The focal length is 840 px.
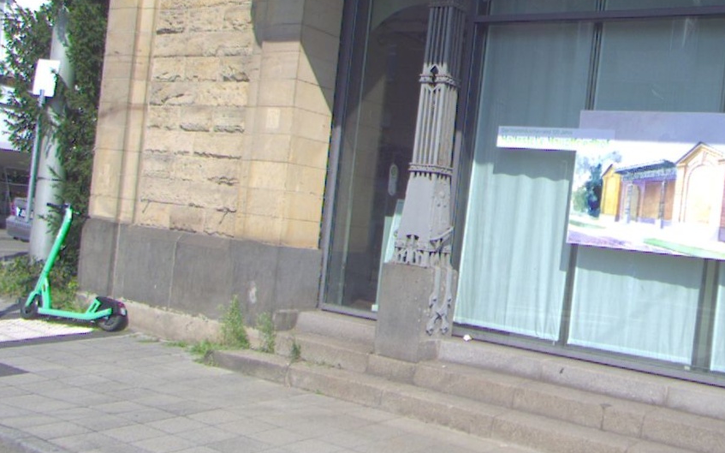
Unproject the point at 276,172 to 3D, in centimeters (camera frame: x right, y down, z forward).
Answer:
(-72, -46, 779)

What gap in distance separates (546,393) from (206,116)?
443cm

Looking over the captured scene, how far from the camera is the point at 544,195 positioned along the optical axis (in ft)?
22.3

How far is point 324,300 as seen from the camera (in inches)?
317

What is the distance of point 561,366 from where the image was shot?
6.05m

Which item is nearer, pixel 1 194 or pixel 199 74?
pixel 199 74

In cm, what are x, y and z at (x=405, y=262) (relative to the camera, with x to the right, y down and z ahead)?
(35, 28, 685)

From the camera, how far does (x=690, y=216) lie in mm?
5758

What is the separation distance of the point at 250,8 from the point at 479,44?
2.33 metres

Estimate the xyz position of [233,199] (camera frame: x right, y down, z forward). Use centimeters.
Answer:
(-116, -23, 828)

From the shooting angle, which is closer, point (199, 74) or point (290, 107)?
point (290, 107)

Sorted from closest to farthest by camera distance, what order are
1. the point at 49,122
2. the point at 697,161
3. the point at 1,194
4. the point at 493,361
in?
the point at 697,161 → the point at 493,361 → the point at 49,122 → the point at 1,194

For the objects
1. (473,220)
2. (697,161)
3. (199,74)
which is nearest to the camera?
(697,161)

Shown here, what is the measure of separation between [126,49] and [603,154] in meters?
5.34

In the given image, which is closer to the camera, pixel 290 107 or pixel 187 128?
pixel 290 107

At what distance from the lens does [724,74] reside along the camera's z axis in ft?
19.2

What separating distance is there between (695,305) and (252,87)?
176 inches

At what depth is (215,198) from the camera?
8409 millimetres

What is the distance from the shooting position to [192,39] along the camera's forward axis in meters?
8.82

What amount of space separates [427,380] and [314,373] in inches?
36.9

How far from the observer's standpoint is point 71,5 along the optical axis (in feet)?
38.0

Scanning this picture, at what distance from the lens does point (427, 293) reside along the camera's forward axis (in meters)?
6.63

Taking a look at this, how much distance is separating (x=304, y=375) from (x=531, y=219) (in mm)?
2203
